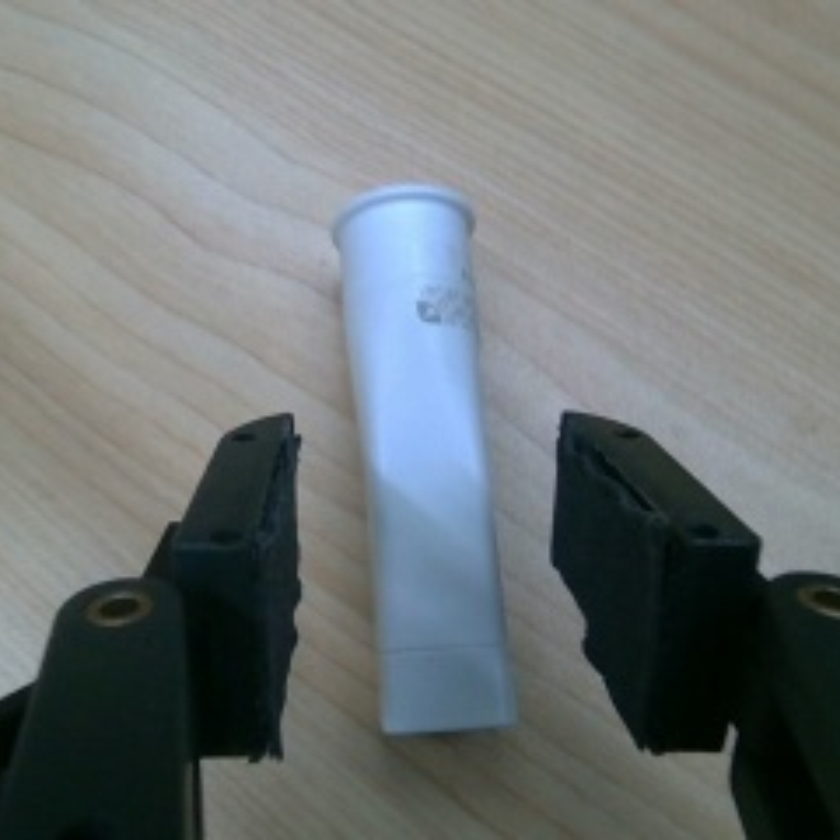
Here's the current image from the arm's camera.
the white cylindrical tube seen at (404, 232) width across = 2 centimeters
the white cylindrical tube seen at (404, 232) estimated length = 9 centimeters
